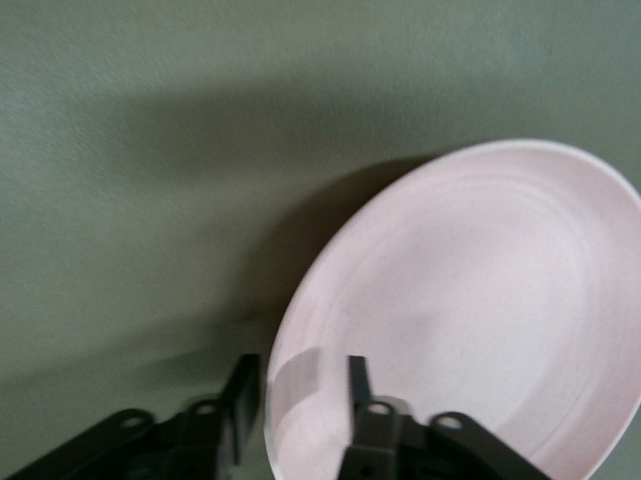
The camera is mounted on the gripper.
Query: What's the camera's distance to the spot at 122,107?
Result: 5.2 in.
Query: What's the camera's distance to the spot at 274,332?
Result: 6.7 in.
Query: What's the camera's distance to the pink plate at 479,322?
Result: 7.3 in.
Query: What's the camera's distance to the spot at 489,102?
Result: 6.6 in.
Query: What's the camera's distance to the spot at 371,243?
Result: 6.1 in.
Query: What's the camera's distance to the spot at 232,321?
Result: 6.4 in.
